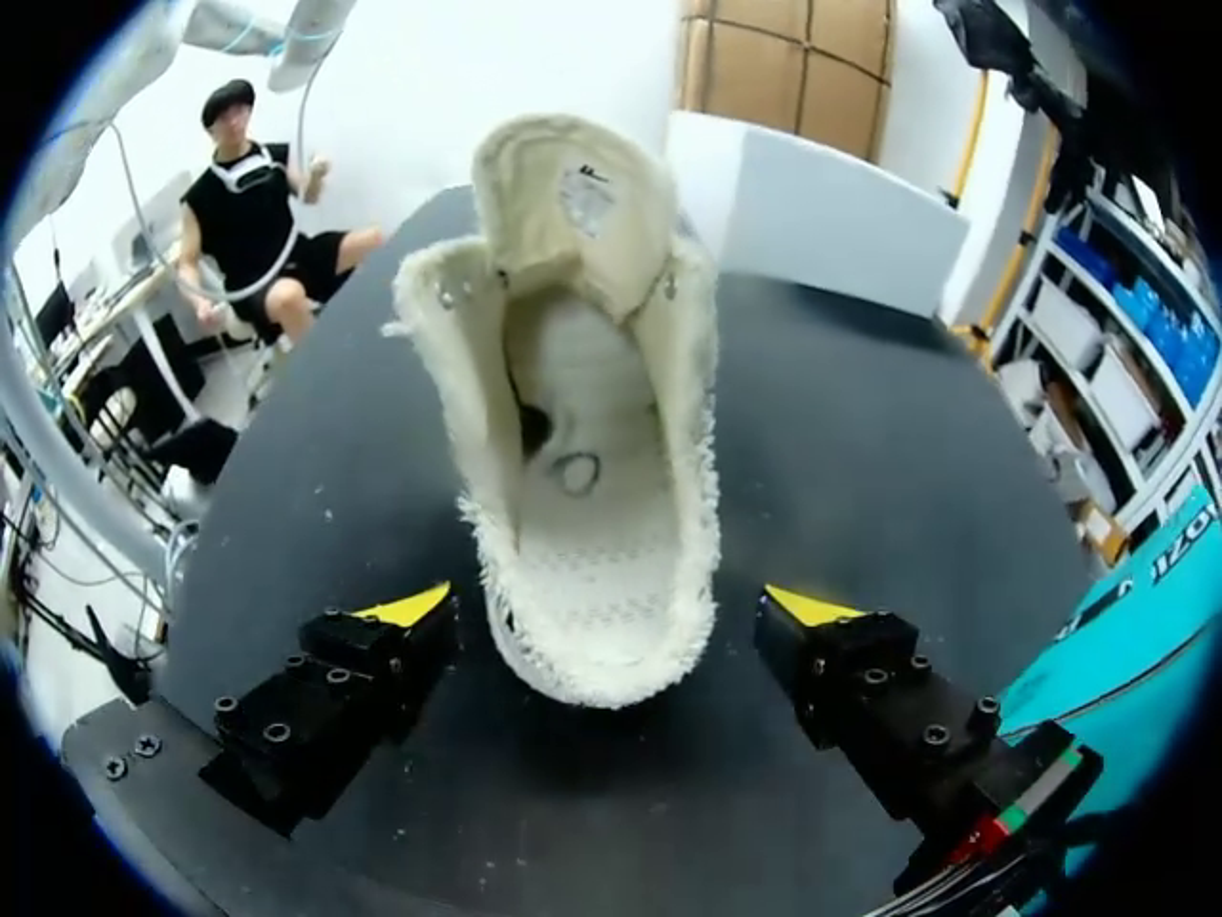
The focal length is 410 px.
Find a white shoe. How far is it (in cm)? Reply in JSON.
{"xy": [596, 511], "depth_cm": 16.0}
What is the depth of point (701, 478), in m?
0.12
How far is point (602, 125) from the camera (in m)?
0.11
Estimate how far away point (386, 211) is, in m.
1.24
